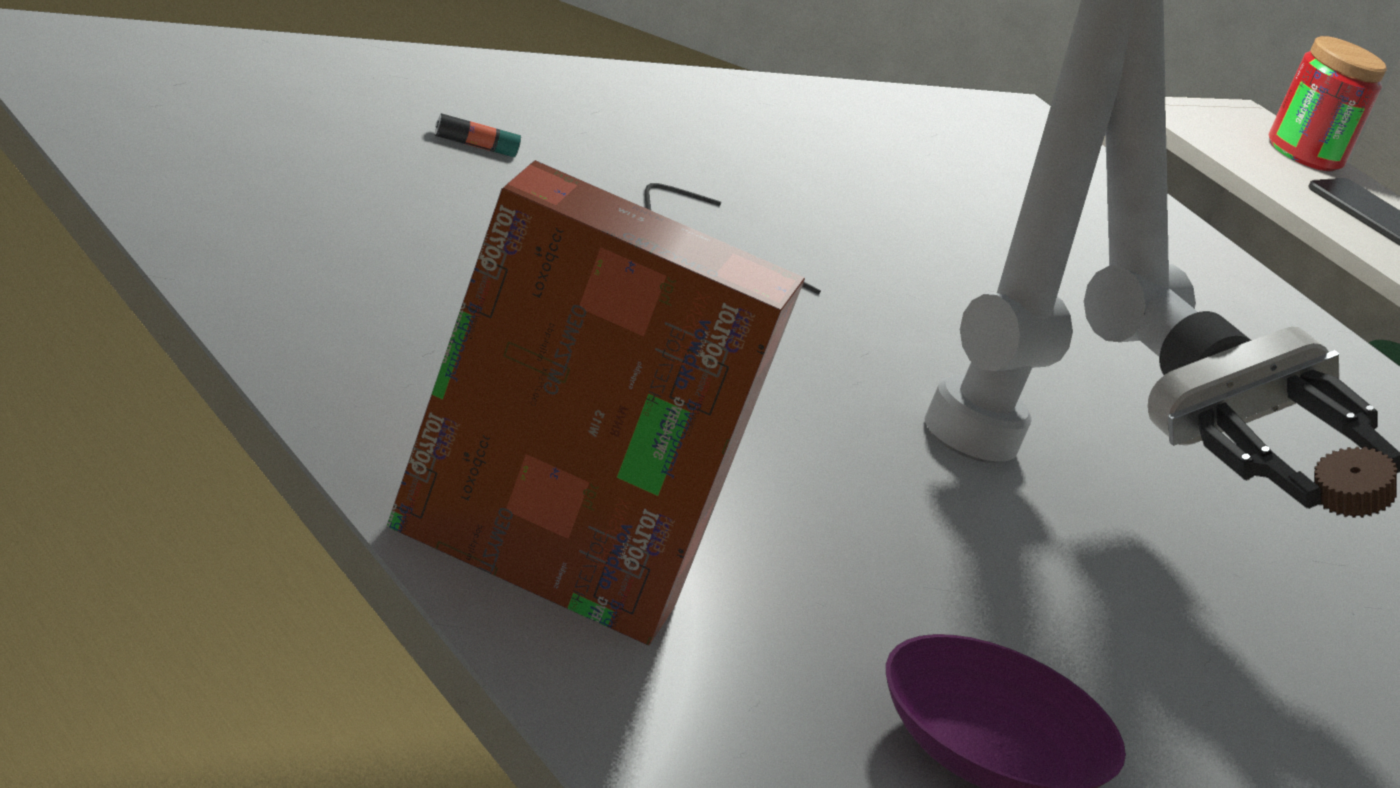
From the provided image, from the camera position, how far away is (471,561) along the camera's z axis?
1.681 m

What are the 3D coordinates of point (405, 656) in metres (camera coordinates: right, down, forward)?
(-0.297, 0.265, 2.919)

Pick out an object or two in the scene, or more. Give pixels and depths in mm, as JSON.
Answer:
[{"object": "battery", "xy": [477, 135], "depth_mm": 2239}, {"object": "gear", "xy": [1356, 482], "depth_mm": 1836}]

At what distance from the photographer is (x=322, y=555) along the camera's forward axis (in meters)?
3.037

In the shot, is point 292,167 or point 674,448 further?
point 292,167

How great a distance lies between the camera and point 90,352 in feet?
10.671

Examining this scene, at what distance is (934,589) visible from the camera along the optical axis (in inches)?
73.06

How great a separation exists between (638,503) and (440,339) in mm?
337

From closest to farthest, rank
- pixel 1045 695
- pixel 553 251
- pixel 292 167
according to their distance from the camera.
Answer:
1. pixel 553 251
2. pixel 1045 695
3. pixel 292 167

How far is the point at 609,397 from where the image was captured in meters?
1.622

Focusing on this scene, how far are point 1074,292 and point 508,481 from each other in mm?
880

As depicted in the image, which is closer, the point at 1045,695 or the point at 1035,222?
the point at 1045,695

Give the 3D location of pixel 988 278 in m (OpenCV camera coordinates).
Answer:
(0.237, -0.095, 2.379)

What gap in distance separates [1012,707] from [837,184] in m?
0.811

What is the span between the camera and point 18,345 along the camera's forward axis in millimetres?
3211

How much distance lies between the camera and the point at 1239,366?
1937 millimetres

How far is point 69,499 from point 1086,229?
1.095 metres

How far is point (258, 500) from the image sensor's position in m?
3.092
